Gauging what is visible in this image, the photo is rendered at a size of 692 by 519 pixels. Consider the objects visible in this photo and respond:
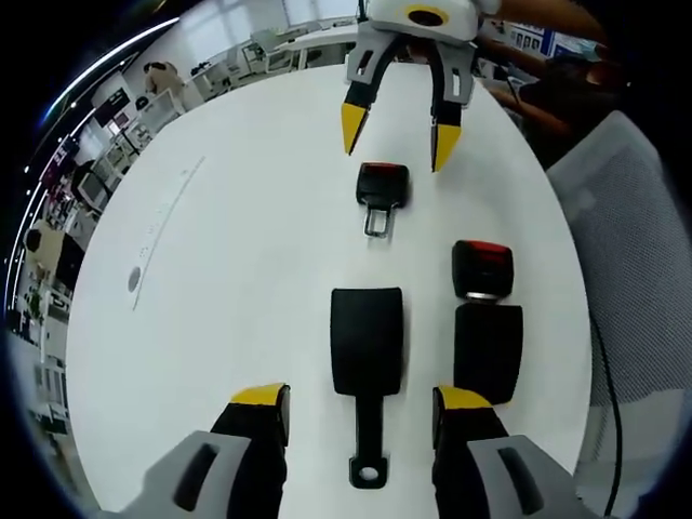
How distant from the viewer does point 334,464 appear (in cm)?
14.0

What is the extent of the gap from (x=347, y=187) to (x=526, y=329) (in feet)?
0.755

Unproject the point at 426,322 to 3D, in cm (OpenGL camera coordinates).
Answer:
(5.8, -3.8, -17.6)

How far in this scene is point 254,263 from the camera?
212 mm

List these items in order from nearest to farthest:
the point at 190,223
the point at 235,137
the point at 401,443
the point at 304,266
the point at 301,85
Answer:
the point at 401,443 → the point at 304,266 → the point at 190,223 → the point at 235,137 → the point at 301,85

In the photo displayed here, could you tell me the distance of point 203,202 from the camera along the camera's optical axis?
0.850 ft

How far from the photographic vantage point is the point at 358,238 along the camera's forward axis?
210mm

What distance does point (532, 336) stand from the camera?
158 mm

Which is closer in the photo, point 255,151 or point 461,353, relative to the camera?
point 461,353

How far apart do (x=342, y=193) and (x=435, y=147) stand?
0.107 metres

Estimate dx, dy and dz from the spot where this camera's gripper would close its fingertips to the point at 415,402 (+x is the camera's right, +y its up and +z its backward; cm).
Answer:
(4.4, -4.1, -3.9)

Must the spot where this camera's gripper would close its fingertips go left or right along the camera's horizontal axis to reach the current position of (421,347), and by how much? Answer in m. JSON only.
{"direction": "right", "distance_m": 0.049}

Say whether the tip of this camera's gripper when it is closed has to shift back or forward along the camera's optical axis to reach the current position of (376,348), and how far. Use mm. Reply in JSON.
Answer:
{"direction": "forward", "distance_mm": 30}

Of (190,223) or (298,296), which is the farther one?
(190,223)

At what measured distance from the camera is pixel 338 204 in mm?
227

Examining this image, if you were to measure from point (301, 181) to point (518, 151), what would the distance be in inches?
12.66

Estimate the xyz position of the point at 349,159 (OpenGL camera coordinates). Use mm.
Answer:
(-6, 140, -252)

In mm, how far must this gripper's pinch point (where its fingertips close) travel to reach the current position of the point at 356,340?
36

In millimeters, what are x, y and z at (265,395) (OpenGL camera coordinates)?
(-40, -53, -86)

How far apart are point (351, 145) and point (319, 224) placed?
84 mm

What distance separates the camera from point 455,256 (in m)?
0.179

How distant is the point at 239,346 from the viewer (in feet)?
0.601

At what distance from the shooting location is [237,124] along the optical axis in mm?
338

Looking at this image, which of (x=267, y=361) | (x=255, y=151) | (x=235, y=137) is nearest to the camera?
(x=267, y=361)

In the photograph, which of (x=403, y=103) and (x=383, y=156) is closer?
(x=383, y=156)

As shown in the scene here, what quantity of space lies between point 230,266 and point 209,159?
0.809ft

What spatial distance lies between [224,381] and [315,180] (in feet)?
0.766
